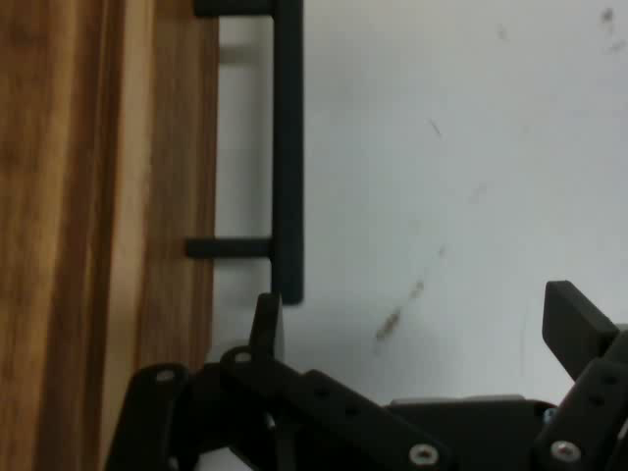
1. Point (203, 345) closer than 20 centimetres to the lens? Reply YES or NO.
NO
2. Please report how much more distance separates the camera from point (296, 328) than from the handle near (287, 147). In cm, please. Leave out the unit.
4.7
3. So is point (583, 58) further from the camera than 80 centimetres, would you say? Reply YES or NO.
NO
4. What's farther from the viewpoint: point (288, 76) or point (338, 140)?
point (338, 140)
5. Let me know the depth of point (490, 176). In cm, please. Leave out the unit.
32.9
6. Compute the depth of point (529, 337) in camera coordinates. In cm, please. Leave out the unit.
31.0
